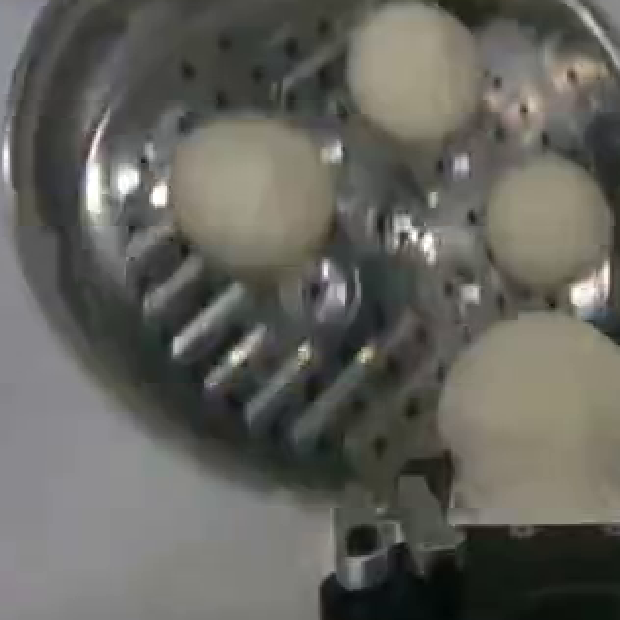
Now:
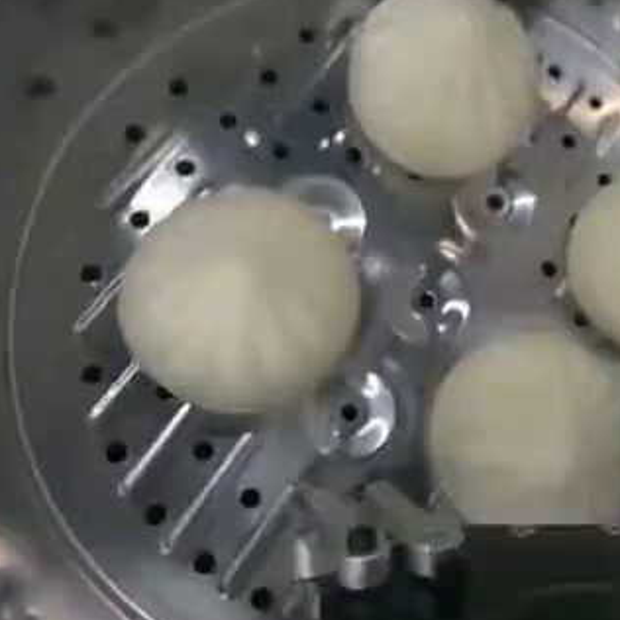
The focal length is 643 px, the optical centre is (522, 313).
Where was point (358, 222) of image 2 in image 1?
[339, 159]
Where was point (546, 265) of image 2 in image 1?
[471, 213]
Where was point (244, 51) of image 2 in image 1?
[275, 27]
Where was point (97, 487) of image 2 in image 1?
[130, 305]
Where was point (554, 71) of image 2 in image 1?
[497, 82]
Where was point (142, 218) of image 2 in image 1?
[186, 129]
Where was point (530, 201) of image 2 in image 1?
[465, 168]
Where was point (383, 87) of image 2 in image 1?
[374, 66]
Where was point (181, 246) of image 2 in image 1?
[225, 141]
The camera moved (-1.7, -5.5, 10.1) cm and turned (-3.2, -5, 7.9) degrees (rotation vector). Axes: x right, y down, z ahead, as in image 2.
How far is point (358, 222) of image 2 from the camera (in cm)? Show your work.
Same point in image 1: (339, 159)
Lens distortion: small
Corrected for the turn = (339, 159) rotated by (3.2, 5, -7.9) degrees = (375, 147)
Disparity in y = 147 - 222 = -75 px
Pixels from centre = 147 - 313 = -166 px
Depth = (focal length · move down - pixels from centre · move ahead) / disparity = (643 · (-5.5) - (-166) · 10.1) / (-75) = (-3536.5 - (-1676.6)) / (-75) = -1859.9 / (-75) = 24.8 cm
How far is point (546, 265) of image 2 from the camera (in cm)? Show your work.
Same point in image 1: (471, 213)
Lens distortion: small
Corrected for the turn = (471, 213) rotated by (3.2, 5, -7.9) degrees = (511, 181)
Disparity in y = 181 - 265 = -84 px
Pixels from centre = 181 - 313 = -132 px
Depth = (focal length · move down - pixels from centre · move ahead) / disparity = (643 · (-5.5) - (-132) · 10.1) / (-84) = (-3536.5 - (-1333.2)) / (-84) = -2203.3 / (-84) = 26.2 cm
